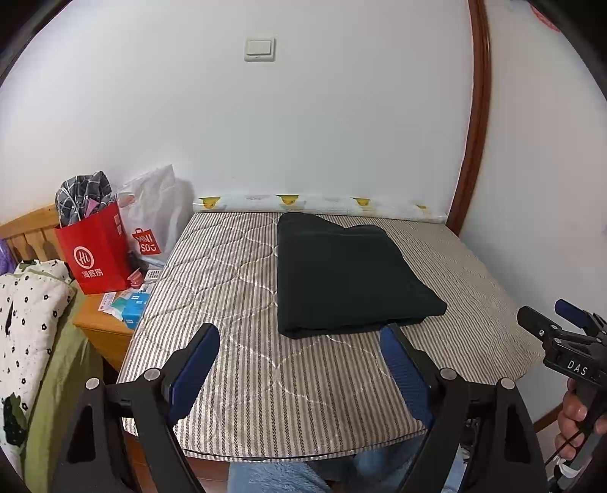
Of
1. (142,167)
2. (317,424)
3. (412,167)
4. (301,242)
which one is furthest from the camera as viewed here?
(412,167)

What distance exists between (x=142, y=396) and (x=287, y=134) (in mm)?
702

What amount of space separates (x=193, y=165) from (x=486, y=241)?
105.1 cm

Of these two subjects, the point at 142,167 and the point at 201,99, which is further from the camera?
the point at 142,167

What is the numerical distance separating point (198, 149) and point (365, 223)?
0.568 meters

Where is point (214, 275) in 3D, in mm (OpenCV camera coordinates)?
(-171, 25, 449)

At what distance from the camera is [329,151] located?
65.6cm

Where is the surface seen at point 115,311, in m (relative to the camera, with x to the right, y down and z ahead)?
(-0.530, 0.140, 0.507)

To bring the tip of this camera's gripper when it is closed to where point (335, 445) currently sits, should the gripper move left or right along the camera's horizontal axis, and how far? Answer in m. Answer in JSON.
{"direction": "right", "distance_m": 0.042}

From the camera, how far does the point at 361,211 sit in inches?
27.97

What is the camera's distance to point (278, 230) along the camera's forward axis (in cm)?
54.9

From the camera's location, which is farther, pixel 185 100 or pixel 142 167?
pixel 142 167

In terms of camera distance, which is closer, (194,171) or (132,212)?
(132,212)

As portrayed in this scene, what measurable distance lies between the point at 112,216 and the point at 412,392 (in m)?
0.778

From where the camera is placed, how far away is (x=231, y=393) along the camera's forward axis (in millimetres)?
259

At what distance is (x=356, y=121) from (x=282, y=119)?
0.734 feet

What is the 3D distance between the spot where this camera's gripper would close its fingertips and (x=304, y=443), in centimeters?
19.7

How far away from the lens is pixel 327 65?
0.494 meters

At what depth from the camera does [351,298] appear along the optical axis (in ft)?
1.166

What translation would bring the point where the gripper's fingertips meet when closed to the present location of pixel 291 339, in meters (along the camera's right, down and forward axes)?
(-0.013, 0.082, 0.209)

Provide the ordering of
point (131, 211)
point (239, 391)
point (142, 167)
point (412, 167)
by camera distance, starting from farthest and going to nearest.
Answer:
point (412, 167)
point (142, 167)
point (131, 211)
point (239, 391)

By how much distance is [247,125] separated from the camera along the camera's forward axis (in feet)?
1.924

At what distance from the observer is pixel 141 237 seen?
0.589 metres

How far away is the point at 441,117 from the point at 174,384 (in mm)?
937

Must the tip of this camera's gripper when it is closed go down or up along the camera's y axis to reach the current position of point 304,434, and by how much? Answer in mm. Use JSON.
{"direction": "down", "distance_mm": 170}

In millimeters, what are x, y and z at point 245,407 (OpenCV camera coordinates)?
(-68, 182, 247)

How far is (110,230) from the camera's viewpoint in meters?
0.512
